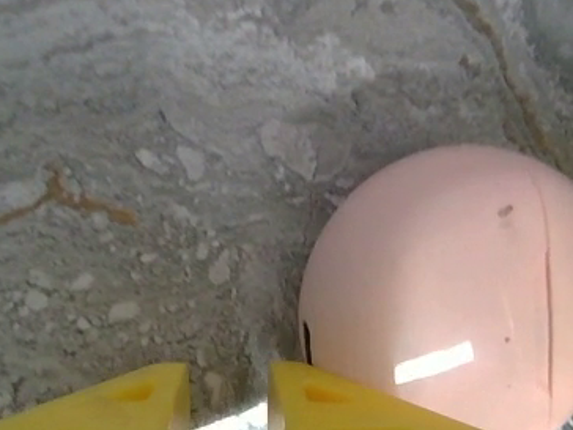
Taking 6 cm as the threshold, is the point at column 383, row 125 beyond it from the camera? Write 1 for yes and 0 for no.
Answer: 1
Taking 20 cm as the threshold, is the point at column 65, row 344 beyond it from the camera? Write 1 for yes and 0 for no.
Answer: 0
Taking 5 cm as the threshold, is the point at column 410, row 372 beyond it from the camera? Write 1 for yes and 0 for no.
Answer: 1
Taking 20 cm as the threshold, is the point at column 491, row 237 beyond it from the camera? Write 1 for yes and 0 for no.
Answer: 0
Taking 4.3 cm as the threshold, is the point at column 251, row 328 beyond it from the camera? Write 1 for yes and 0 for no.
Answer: 1
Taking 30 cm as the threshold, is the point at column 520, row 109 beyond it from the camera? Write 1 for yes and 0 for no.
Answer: 0
